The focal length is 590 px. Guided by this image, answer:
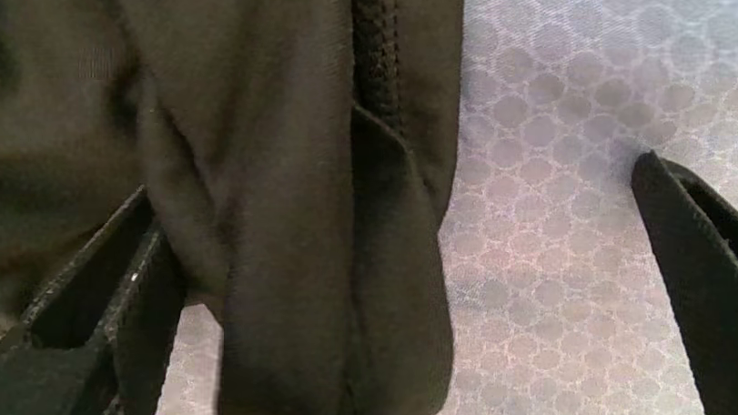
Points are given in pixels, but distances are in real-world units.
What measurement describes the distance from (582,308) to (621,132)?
0.138 feet

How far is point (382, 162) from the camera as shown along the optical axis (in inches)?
3.93

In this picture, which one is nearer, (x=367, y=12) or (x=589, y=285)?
(x=367, y=12)

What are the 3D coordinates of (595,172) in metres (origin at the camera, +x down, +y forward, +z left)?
(-0.007, 0.120, -0.047)

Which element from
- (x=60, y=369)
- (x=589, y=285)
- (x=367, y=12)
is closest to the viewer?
(x=60, y=369)

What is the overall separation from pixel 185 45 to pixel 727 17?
99 mm

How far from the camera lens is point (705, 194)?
0.095m

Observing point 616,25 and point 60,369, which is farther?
point 616,25

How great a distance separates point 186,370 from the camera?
0.143m

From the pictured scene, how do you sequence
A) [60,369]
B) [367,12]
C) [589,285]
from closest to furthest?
[60,369], [367,12], [589,285]

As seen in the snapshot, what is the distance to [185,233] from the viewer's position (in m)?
0.094

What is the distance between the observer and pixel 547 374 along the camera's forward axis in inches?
5.58

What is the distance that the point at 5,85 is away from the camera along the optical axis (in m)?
0.095

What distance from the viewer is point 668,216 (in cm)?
9.7

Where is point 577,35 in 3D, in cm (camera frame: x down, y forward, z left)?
(-3.2, 10.8, -3.9)

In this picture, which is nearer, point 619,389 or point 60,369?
point 60,369

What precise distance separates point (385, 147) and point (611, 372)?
87mm

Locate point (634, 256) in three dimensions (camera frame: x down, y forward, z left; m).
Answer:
(0.011, 0.129, -0.059)

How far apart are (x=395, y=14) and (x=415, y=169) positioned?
0.086 feet

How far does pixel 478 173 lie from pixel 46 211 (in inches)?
3.22

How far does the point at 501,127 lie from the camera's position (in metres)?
0.115

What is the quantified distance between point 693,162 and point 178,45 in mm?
102

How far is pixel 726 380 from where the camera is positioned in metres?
0.082
